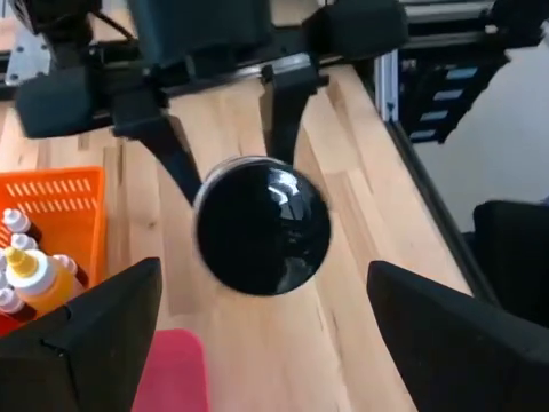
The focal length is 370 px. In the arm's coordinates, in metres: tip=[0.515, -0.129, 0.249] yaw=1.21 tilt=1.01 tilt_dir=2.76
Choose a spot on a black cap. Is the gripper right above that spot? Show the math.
Black cap: at (264, 229)
Going straight down, the gripper lands at: (263, 287)
Gap right in the picture ≈ 0.000 m
Gap up in the picture ≈ 0.015 m
Picture right, in the arm's axes = (cos(yaw), sin(yaw)) = (cos(1.21), sin(1.21)) = (0.353, 0.936)
Picture up, in the arm's axes = (-sin(yaw), cos(yaw)) = (-0.936, 0.353)
Move = gap right × picture right + gap up × picture up = 0.000 × (0.353, 0.936) + 0.015 × (-0.936, 0.353) = (-0.014, 0.005) m
Goal = tip + move = (0.515, -0.129) + (-0.014, 0.005) = (0.501, -0.124) m
Length of the move = √((-0.014)² + 0.005²) = 0.015 m
Lined up (within 0.02 m)? 0.015 < 0.02, so yes
